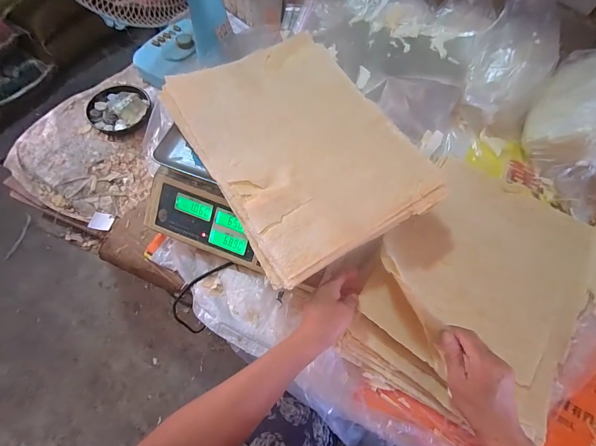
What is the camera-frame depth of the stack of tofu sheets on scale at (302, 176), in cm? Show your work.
Edges: (246, 55), (363, 245)
Real span across the line of sight ≈ 34.6 cm
Span in pixels = sqrt((363 - 246)^2 + (245 - 55)^2) = 223 px
Focal length ≈ 310 px
Depth = focal length * real span / span in pixels = 310 * 34.6 / 223 = 48.1 cm
